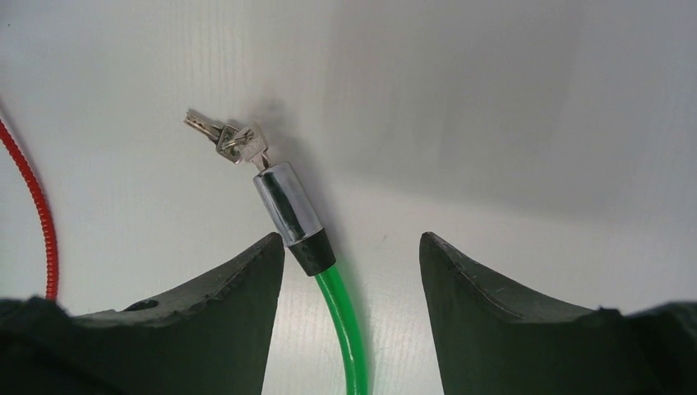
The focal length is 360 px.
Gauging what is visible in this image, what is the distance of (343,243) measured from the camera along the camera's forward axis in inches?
7.58

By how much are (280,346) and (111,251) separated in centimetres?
12.5

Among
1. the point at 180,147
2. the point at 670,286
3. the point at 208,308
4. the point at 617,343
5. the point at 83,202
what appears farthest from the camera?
the point at 83,202

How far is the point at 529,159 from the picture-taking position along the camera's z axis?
0.167 meters

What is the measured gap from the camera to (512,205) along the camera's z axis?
17.2 centimetres

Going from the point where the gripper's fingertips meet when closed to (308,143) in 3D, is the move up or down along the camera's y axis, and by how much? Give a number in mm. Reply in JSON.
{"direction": "up", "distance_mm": 47}

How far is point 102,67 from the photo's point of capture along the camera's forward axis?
20.4 cm

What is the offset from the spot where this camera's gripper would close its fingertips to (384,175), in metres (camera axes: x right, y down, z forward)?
(0.017, -0.029, 0.033)

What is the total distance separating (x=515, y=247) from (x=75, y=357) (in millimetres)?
175

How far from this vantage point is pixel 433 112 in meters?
0.172

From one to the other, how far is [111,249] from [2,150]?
97 millimetres

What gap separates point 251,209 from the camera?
0.200 meters

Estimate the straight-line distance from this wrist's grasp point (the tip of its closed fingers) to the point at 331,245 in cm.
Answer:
4.6

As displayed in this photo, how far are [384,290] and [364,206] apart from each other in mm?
47

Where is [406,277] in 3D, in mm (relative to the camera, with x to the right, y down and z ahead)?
(29, 42, 189)

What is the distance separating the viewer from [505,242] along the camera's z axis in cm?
17.5

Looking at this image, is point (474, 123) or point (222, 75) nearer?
point (474, 123)

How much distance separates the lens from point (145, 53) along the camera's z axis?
0.646ft

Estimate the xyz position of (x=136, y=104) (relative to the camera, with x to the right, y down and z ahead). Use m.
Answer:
(-0.124, -0.054, 0.203)

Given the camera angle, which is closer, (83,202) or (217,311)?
(217,311)

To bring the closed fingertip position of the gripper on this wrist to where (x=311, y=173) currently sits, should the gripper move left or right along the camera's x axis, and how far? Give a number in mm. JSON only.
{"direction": "left", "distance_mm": 21}

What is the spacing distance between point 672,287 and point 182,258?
10.19 inches

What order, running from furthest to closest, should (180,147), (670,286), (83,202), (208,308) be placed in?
1. (83,202)
2. (180,147)
3. (670,286)
4. (208,308)

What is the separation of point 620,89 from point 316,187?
148 mm

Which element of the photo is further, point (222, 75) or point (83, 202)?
point (83, 202)

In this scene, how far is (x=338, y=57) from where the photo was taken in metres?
0.176

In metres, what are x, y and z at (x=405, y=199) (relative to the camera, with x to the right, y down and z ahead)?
(0.028, 0.001, 0.182)
